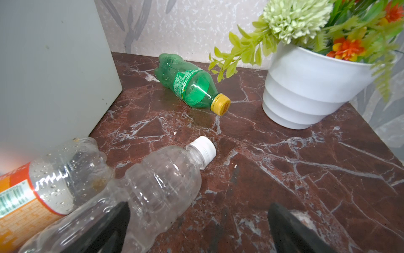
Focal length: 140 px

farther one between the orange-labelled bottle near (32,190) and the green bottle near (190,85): The green bottle
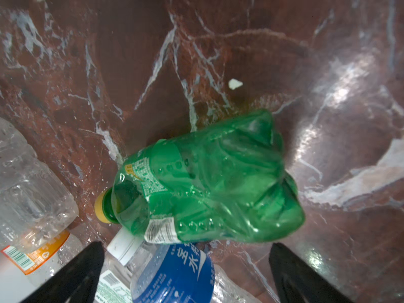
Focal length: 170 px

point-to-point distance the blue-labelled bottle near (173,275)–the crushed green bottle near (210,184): 90 mm
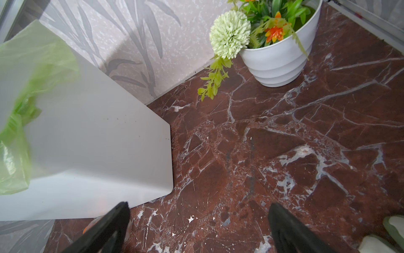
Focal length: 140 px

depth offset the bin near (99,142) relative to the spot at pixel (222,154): -84 mm
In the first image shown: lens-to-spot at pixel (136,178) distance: 120 mm
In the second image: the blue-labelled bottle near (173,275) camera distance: 131 mm
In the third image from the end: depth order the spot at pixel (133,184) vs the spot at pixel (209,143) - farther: The spot at pixel (209,143)
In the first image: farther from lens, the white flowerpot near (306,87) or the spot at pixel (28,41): The white flowerpot near (306,87)
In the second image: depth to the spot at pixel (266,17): 88 mm
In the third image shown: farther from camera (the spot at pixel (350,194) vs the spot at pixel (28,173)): The spot at pixel (350,194)
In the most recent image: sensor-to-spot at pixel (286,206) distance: 216 mm
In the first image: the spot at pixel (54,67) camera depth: 143 mm
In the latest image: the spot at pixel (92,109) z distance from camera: 235 mm
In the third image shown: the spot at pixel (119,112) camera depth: 285 mm
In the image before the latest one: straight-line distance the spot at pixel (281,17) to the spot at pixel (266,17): 7 mm
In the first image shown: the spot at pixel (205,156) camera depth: 161 mm
